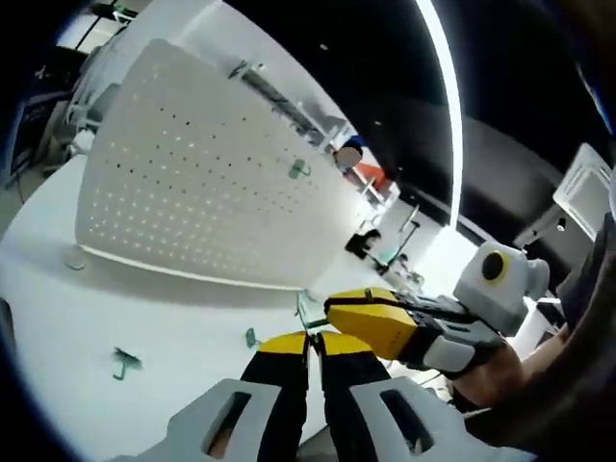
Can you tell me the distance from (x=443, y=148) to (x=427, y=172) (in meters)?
1.059

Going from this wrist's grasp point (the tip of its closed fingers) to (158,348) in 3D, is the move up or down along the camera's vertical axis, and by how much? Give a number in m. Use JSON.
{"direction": "down", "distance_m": 0.116}

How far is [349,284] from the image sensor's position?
3.655 feet

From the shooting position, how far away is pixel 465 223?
13.400 ft

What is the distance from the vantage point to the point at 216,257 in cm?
40.6

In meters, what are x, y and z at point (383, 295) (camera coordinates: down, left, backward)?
(0.038, -0.046, -0.122)

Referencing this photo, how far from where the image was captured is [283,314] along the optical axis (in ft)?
1.660

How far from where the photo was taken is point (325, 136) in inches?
102.41

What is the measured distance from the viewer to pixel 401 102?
2.105 meters

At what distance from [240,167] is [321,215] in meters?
0.261

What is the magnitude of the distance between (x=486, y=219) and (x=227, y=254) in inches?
192.36

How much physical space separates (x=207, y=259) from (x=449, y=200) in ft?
16.359

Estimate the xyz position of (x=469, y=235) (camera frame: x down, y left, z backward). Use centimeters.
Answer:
(0.6, -441.2, -446.4)

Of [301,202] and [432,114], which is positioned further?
[432,114]

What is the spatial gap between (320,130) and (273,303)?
104.71 inches

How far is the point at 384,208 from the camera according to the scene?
4.992 meters

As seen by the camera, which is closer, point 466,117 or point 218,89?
point 218,89

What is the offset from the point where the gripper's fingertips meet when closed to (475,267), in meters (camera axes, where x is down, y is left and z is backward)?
(-0.023, -0.145, -0.008)

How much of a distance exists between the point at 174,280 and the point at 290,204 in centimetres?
30.2

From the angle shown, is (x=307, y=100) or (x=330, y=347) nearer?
(x=330, y=347)

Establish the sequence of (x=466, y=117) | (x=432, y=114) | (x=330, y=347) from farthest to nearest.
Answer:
(x=432, y=114) → (x=466, y=117) → (x=330, y=347)

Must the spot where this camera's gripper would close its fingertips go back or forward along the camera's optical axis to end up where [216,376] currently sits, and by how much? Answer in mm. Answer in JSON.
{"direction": "forward", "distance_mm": 107}

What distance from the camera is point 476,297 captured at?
0.395 feet

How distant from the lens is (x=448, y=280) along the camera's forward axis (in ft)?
14.729

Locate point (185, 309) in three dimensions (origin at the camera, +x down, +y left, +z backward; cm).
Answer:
(13.7, 23.2, -30.7)

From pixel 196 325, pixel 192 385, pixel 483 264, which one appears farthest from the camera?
pixel 196 325

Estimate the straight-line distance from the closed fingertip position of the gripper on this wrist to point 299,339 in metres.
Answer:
0.033
